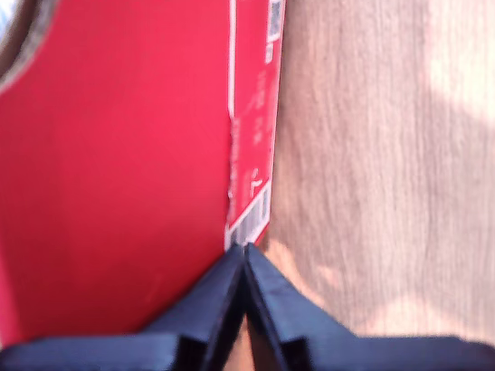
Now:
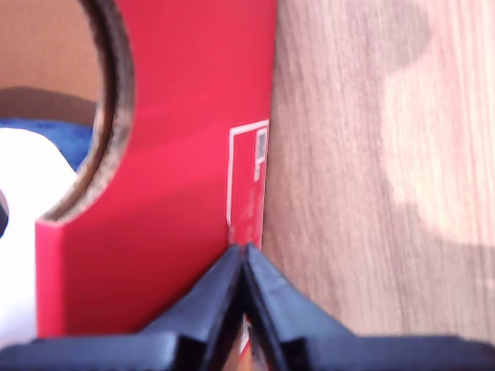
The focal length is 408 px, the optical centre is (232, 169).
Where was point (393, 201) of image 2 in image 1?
[434, 90]
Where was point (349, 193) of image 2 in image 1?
[383, 81]
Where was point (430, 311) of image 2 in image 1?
[461, 214]
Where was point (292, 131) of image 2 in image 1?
[320, 6]
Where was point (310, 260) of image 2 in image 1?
[332, 158]
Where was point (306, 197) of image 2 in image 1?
[331, 88]
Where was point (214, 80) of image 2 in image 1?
out of view
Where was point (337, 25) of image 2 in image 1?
out of view
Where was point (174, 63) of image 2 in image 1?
out of view
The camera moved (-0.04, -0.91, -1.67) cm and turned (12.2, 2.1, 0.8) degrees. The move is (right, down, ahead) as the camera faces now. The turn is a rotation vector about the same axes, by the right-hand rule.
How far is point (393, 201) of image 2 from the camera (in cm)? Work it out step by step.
Match in image 1: (434, 90)
Lens distortion: small
Corrected for the turn = (434, 90) rotated by (-12.2, -2.1, -0.8) degrees = (412, 176)
Disparity in y = 176 - 201 = -25 px
Pixels from centre = 176 - 169 = 7 px
Depth = (focal length * move down - pixels from centre * move ahead) / disparity = (408 * (-0.91) - 7 * (-1.67)) / (-25) = (-371.28 - (-11.69)) / (-25) = -359.59 / (-25) = 14.4 cm
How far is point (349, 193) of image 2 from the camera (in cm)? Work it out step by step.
Match in image 1: (383, 81)
Lens distortion: small
Corrected for the turn = (383, 81) rotated by (-12.2, -2.1, -0.8) degrees = (362, 168)
Disparity in y = 168 - 193 = -25 px
Pixels from centre = 168 - 169 = -1 px
Depth = (focal length * move down - pixels from centre * move ahead) / disparity = (408 * (-0.91) - (-1) * (-1.67)) / (-25) = (-371.28 - 1.67) / (-25) = -372.95 / (-25) = 14.9 cm
